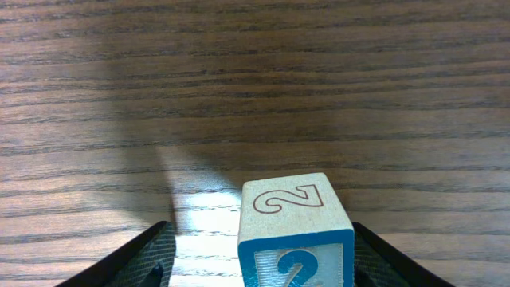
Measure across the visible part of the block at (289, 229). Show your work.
True size ≈ 2.9 cm
Opposite edges: (239, 229), (353, 229)
Size in pixels = 353 − 239 = 114 px
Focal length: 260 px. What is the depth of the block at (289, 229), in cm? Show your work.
Distance from the camera = focal length × true size / size in pixels = 260 × 2.9 / 114 = 6.6 cm
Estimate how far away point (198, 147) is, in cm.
8.8
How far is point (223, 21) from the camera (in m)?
0.07
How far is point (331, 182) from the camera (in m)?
0.09
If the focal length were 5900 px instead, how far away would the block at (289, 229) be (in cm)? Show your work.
Distance from the camera = focal length × true size / size in pixels = 5900 × 2.9 / 114 = 150.1 cm
